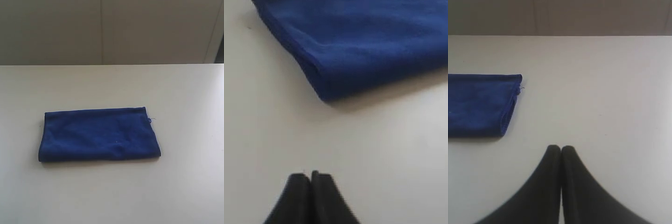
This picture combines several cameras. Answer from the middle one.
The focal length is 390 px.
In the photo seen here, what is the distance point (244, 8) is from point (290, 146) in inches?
7.39

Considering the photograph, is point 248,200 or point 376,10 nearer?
point 248,200

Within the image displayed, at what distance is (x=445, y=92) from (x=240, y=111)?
17.8cm

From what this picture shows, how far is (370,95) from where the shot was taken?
33.6cm

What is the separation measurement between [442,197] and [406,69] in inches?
4.71

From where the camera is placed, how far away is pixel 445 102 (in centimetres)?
34.1

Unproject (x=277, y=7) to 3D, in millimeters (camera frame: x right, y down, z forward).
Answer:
(-57, -102, 373)

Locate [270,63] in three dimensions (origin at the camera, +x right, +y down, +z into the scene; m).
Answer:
(-0.059, -0.044, 0.349)

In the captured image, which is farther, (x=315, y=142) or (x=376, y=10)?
(x=376, y=10)

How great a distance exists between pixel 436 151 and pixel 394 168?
0.125 ft

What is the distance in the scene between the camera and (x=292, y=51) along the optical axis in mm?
350

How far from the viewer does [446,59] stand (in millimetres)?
364

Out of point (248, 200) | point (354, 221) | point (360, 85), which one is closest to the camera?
point (354, 221)

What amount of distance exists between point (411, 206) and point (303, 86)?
0.13 metres

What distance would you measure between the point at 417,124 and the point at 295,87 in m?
0.10

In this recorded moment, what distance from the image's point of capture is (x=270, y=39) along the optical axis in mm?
372

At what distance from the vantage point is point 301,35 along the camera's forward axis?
1.148 feet

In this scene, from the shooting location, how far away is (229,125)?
0.969 feet

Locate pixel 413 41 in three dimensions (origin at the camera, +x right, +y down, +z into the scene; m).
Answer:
(0.071, -0.065, 0.363)

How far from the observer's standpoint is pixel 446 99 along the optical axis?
34.4cm

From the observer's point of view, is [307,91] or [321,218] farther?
[307,91]

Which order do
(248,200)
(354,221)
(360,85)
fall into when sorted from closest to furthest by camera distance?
(354,221), (248,200), (360,85)

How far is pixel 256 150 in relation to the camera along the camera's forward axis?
0.28 m
